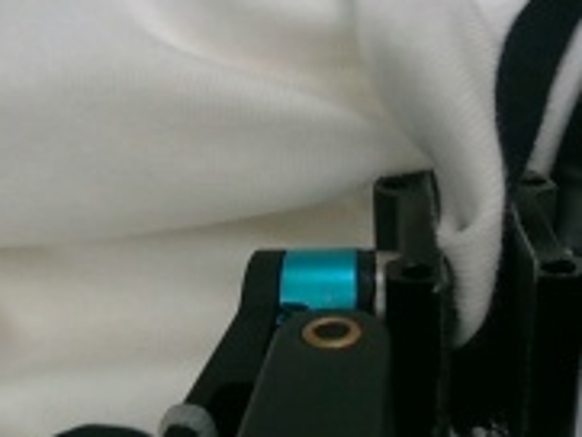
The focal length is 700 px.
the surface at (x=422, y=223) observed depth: 95 mm
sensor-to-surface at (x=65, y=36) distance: 167 mm
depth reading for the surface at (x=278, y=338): 72 mm
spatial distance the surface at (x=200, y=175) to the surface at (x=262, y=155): 14 mm
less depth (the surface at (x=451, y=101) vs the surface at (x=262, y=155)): the surface at (x=451, y=101)
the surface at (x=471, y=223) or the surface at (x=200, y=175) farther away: the surface at (x=200, y=175)
